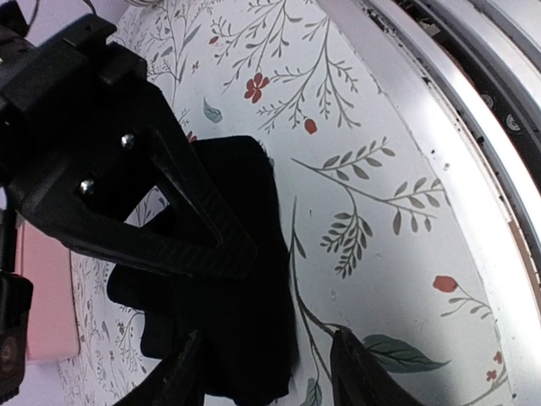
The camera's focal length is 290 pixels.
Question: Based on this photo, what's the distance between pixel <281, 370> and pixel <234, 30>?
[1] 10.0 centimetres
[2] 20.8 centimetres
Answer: 2

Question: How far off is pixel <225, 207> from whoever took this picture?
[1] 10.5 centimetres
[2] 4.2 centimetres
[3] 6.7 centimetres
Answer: 1

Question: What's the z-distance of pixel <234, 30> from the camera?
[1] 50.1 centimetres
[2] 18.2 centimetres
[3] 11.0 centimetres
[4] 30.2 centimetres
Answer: 2

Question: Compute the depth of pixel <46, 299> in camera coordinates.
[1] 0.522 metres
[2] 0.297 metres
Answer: 2

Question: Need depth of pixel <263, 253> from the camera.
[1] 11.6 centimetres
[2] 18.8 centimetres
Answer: 1

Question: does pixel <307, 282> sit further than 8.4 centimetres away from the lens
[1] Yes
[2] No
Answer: 1

